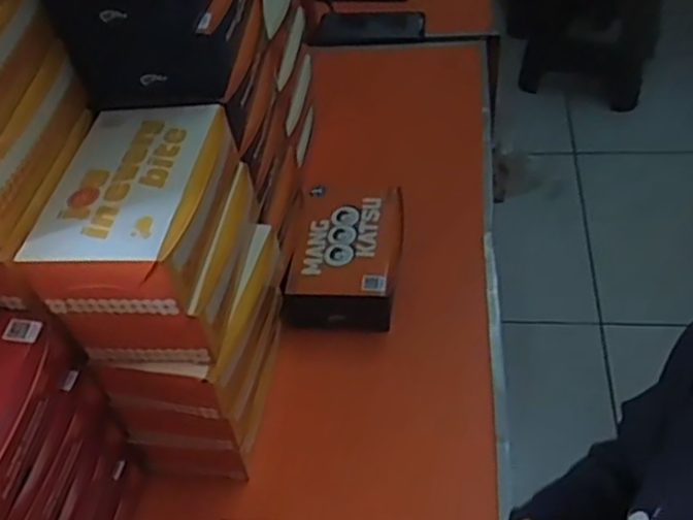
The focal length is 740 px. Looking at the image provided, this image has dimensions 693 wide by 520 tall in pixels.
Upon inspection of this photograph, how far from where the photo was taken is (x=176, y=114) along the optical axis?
0.606m

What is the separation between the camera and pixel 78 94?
0.617 meters

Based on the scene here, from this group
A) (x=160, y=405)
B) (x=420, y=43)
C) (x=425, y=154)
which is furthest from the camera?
(x=425, y=154)

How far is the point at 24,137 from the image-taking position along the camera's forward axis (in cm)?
61.1

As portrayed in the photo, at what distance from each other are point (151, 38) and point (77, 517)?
38.5 centimetres

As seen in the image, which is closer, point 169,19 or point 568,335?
point 169,19

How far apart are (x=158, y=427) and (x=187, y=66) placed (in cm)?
31.9

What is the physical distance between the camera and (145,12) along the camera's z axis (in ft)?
1.820

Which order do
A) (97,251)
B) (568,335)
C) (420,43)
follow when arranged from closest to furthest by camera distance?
(97,251) → (420,43) → (568,335)

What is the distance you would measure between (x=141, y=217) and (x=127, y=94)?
14.7 centimetres

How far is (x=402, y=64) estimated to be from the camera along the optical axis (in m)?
1.227

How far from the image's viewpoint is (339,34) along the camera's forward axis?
1208 mm

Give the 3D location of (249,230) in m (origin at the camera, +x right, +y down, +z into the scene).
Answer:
(-0.087, -0.026, 0.664)

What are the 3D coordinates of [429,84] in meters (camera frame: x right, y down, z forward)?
(0.142, -0.302, 1.272)

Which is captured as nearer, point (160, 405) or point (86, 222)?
point (86, 222)

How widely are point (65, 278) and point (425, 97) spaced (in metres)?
0.892

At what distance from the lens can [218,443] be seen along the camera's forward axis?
26.57 inches

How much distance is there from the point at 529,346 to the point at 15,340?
1.387 metres

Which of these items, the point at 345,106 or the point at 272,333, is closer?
the point at 272,333

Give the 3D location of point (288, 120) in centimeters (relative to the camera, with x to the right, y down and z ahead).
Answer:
(-6.8, -16.3, 86.7)

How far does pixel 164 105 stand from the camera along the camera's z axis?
62.3 cm

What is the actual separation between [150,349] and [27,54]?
0.251m

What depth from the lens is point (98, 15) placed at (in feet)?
1.841
